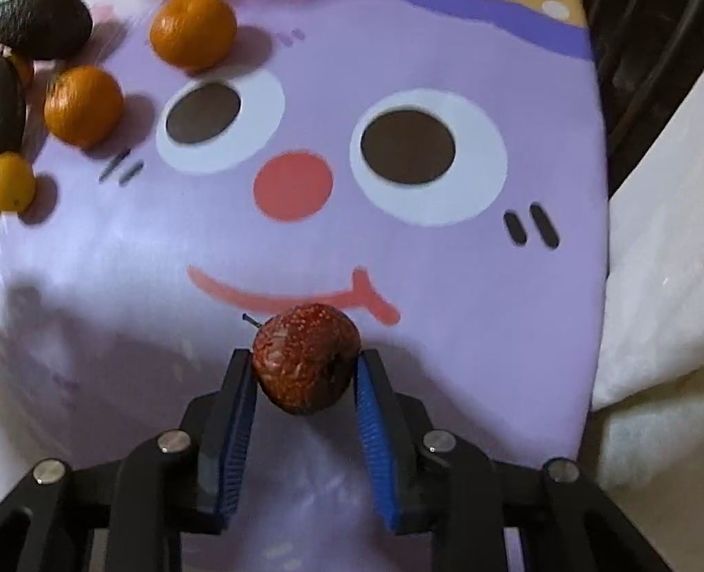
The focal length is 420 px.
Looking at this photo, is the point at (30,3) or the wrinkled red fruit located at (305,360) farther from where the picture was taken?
the point at (30,3)
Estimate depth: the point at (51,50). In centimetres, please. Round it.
about 19 cm
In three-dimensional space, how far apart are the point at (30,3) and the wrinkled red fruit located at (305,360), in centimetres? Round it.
about 28 cm
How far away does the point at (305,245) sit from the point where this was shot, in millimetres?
about 159 mm
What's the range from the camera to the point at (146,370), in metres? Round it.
about 0.15 m
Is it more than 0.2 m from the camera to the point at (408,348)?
no
